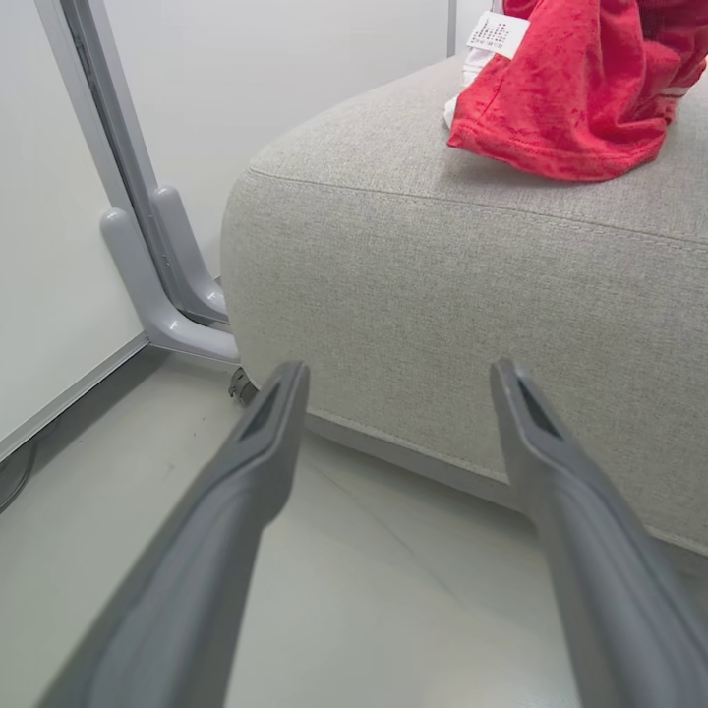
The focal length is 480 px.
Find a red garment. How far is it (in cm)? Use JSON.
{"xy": [563, 109], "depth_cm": 27.2}
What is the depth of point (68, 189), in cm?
49.7
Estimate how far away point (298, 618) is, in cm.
42.4
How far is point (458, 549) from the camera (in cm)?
47.1
